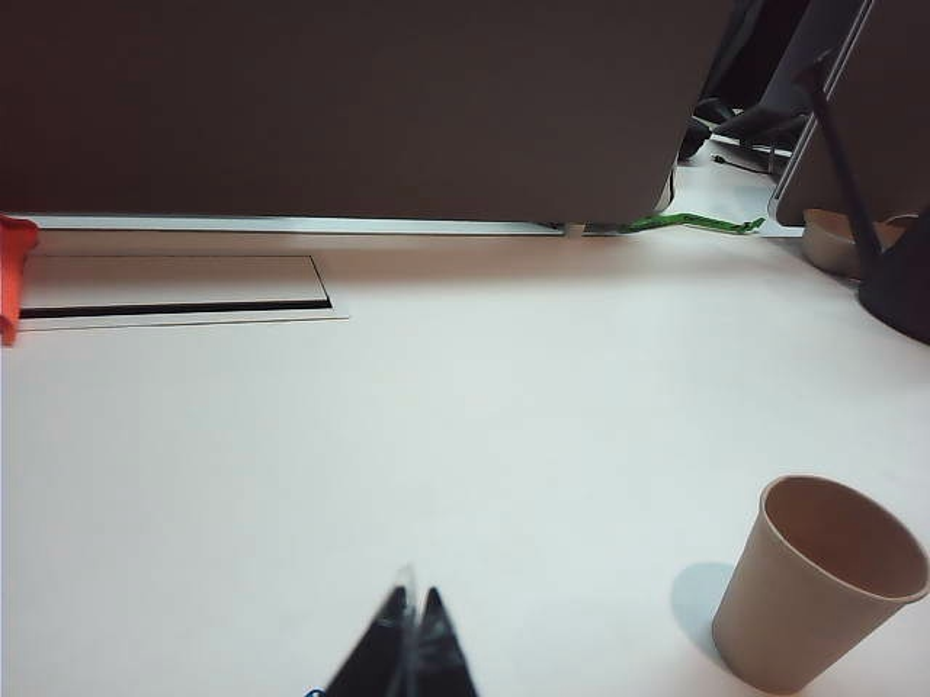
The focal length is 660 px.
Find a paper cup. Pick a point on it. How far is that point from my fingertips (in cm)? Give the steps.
Where the fingertips would meet: at (413, 614), depth ≈ 9.5 cm
Paper cup: at (823, 604), depth ≈ 29.0 cm
Forward = object depth - fingertip depth = 29.0 - 9.5 = 19.5 cm
Right of the fingertips ≈ 16.0 cm
Down from the fingertips ≈ 7.3 cm
Distance = √(forward² + right² + down²) = √(19.5² + 16.0² + 7.3²) = 26.3 cm
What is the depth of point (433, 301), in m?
0.595
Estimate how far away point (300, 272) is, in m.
0.589
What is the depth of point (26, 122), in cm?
50.0
